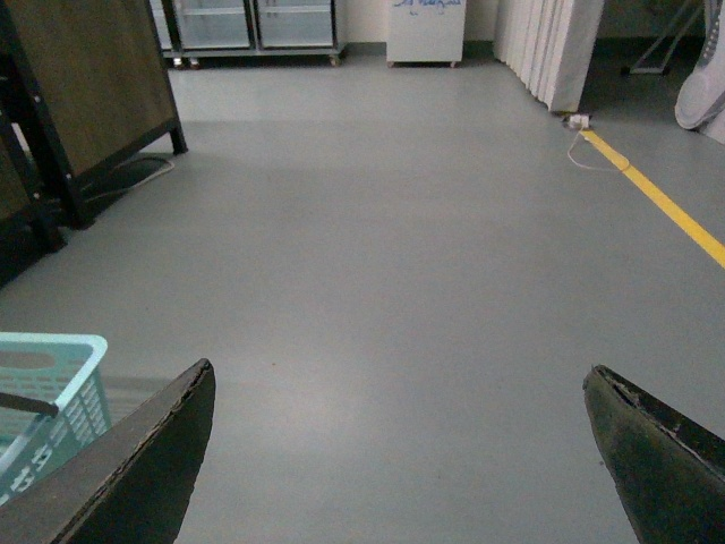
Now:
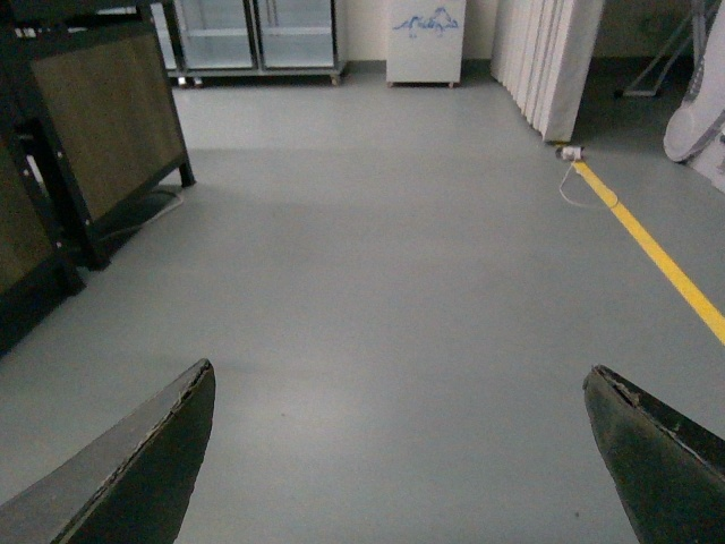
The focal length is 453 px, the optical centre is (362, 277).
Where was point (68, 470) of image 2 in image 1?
on the gripper
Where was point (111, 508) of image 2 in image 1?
on the gripper
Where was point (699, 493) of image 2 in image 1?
on the gripper
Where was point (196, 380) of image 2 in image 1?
on the gripper
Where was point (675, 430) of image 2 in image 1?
on the gripper
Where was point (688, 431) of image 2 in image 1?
on the gripper
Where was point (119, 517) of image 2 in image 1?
on the gripper
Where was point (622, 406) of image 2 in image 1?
on the gripper
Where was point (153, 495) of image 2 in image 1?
on the gripper
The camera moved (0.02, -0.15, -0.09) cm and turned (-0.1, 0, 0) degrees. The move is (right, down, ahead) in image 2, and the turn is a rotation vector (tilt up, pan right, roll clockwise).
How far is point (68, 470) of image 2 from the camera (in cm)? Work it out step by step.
In image 1: it moves with the camera, so can't triangulate
Depth by eye ~ 6.7 cm
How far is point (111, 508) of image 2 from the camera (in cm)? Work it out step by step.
In image 1: it moves with the camera, so can't triangulate
Depth by eye ~ 6.5 cm
